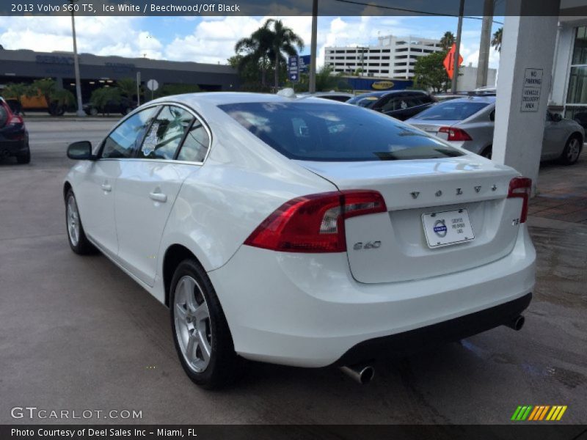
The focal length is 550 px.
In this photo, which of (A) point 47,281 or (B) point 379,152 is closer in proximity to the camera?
(B) point 379,152

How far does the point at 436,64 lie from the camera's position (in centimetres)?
7356

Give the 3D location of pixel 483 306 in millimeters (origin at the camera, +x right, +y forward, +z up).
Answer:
(959, 2758, -434)

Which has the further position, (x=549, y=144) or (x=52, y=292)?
(x=549, y=144)

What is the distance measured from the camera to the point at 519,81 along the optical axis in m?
7.54

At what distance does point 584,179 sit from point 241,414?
9.29m

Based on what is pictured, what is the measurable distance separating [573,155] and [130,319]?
10.9 meters

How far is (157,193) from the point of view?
3326 millimetres

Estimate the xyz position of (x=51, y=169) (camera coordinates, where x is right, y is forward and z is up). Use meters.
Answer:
(-5.19, 11.75, 1.09)

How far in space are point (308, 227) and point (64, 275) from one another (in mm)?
3296

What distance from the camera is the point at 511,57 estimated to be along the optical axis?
24.6 feet

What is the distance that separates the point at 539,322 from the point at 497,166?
151 centimetres

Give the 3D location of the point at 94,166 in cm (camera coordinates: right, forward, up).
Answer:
(-170, 468, 46)

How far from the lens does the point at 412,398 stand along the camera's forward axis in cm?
296

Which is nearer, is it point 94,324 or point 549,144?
point 94,324

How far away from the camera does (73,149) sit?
4668 mm

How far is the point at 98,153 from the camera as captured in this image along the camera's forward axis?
15.4ft

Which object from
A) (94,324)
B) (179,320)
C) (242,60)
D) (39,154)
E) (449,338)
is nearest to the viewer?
(449,338)

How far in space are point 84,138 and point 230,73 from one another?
46329 mm

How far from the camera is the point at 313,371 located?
311 centimetres

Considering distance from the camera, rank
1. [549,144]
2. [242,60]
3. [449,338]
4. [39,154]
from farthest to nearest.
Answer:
[242,60] → [39,154] → [549,144] → [449,338]

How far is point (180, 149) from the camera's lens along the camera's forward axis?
3.38 m

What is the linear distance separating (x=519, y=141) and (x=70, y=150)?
594 centimetres
